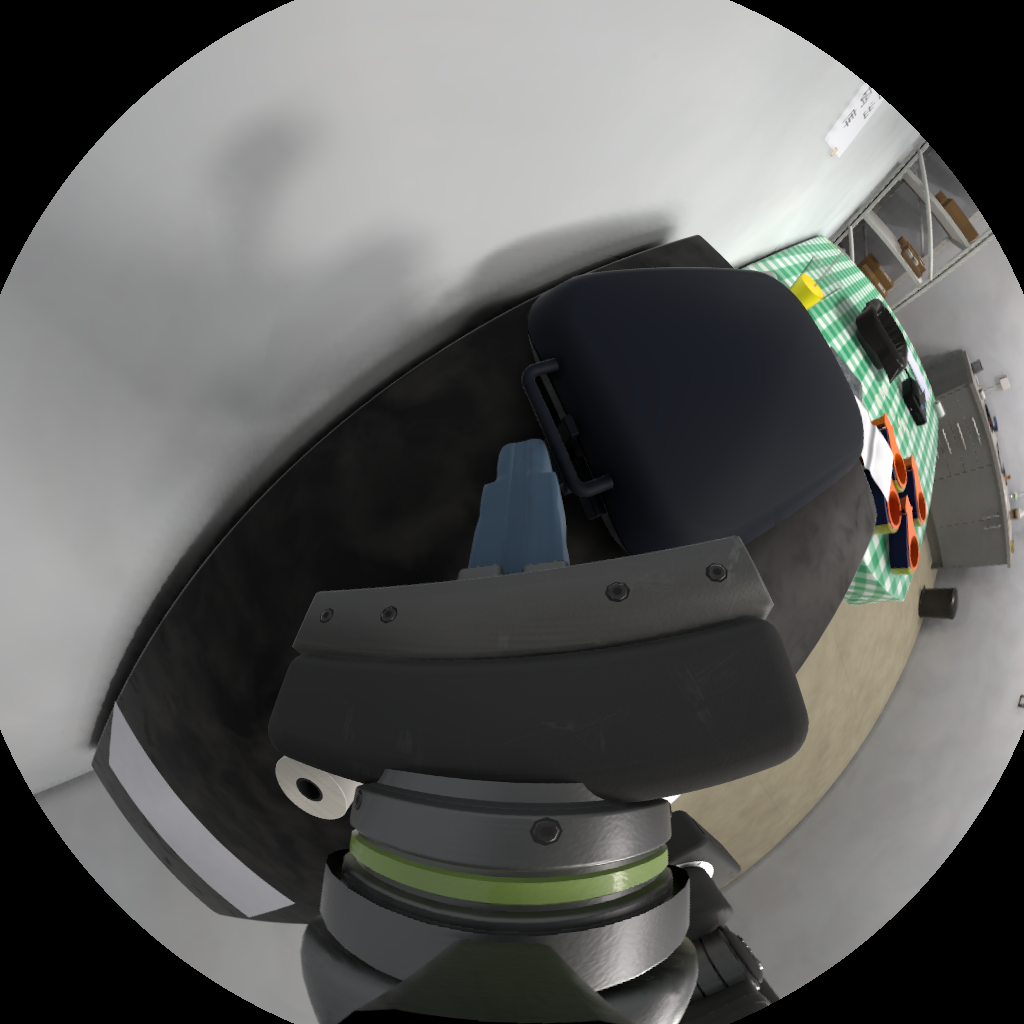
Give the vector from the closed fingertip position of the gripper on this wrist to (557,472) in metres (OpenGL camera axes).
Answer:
(0.014, -0.006, -0.003)

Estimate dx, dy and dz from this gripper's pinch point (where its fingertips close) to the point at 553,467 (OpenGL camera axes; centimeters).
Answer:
(1.3, -0.3, -0.6)

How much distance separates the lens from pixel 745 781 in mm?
988

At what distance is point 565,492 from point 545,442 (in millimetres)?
25

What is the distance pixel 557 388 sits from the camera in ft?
0.490

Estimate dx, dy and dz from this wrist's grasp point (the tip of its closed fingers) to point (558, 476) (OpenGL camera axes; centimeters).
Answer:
(1.5, -0.8, 0.0)

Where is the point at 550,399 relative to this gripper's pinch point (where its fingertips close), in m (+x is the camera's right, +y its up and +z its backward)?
(0.015, 0.041, -0.033)

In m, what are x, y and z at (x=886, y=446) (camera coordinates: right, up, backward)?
(0.747, 0.131, -0.355)

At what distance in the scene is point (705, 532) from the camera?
123mm

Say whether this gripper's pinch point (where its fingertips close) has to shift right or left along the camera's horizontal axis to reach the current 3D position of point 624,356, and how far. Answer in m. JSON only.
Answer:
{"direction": "right", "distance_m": 0.043}

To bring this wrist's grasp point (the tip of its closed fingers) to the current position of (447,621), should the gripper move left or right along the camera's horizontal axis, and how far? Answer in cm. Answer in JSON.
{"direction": "left", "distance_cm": 2.0}

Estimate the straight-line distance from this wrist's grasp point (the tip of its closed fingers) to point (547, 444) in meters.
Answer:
0.013

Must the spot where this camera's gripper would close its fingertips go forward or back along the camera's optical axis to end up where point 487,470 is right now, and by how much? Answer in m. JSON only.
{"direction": "forward", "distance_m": 0.026}

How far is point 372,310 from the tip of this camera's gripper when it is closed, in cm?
12.4

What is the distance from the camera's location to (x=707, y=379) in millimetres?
132

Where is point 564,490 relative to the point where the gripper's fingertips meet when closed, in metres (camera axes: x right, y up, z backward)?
(0.018, -0.014, -0.002)

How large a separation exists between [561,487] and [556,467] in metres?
0.010

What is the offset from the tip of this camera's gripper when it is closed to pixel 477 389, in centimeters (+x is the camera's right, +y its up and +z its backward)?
(-2.7, 4.7, -3.2)

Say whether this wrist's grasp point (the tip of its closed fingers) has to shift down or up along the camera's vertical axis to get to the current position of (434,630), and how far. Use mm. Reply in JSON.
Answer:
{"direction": "down", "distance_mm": 49}
